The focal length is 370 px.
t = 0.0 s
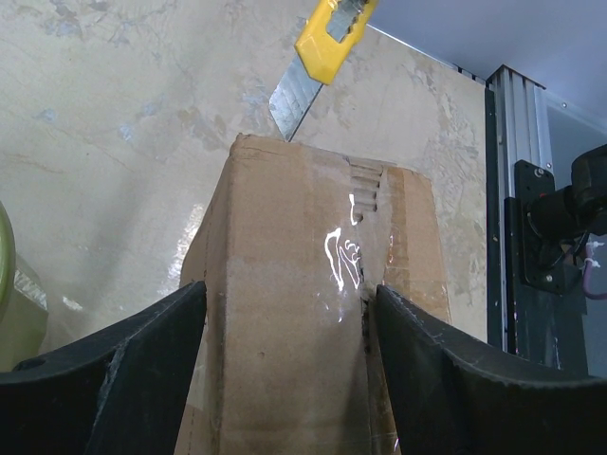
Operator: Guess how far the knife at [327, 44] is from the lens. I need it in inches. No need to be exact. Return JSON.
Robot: {"answer_in": 6}
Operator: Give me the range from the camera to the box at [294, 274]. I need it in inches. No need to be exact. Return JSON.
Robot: {"answer_in": 6}
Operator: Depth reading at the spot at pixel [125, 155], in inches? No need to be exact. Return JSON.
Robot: {"answer_in": 14}
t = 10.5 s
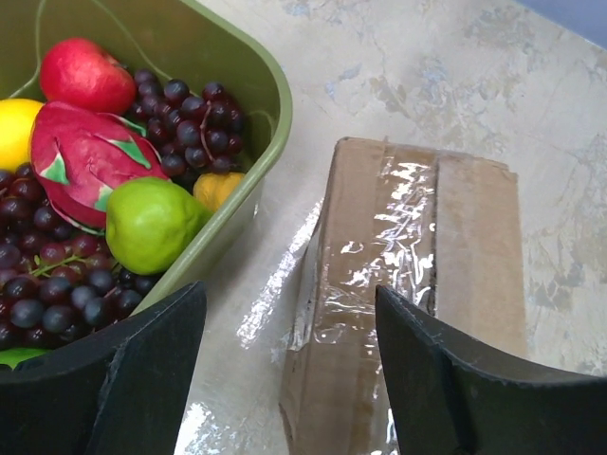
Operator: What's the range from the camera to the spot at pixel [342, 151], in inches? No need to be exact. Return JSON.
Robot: {"answer_in": 8}
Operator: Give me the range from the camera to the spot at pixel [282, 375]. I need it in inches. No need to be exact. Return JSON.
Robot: {"answer_in": 14}
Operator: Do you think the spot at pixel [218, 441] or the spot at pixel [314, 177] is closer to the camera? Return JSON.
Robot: {"answer": "spot at pixel [218, 441]"}
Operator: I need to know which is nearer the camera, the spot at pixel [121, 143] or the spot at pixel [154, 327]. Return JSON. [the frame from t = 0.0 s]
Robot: {"answer": "spot at pixel [154, 327]"}
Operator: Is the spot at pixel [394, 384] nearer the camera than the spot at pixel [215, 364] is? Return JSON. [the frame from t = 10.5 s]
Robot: {"answer": true}
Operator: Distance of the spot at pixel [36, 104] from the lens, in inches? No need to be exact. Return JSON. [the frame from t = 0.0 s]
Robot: {"answer_in": 14}
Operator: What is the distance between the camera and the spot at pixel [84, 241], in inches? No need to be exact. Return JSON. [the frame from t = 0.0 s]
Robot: {"answer_in": 13}
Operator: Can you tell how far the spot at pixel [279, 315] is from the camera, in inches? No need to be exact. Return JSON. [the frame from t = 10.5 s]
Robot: {"answer_in": 15}
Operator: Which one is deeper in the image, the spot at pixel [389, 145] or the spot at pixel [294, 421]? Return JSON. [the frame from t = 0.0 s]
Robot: {"answer": "spot at pixel [389, 145]"}
